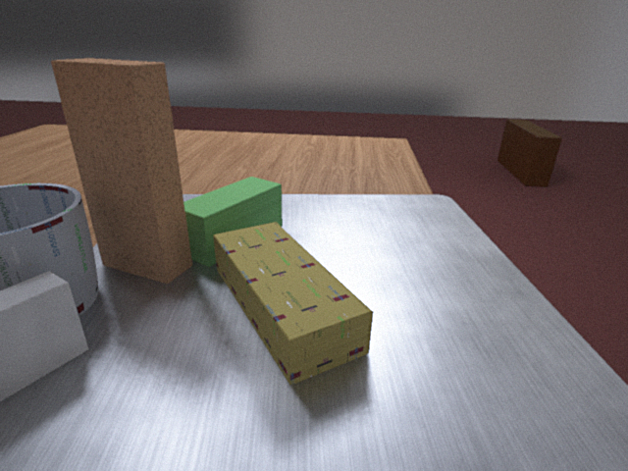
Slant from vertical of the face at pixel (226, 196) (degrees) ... 90
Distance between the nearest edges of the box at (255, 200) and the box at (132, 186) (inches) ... 0.3
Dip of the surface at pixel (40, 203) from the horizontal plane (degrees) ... 89
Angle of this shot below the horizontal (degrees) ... 27
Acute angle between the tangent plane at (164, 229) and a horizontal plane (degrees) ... 90
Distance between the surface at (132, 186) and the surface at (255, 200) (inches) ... 5.1
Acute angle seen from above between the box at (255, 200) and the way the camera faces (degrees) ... 34
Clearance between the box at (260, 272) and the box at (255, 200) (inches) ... 0.4
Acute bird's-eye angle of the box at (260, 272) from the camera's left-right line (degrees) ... 61
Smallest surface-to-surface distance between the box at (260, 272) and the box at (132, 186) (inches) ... 1.0
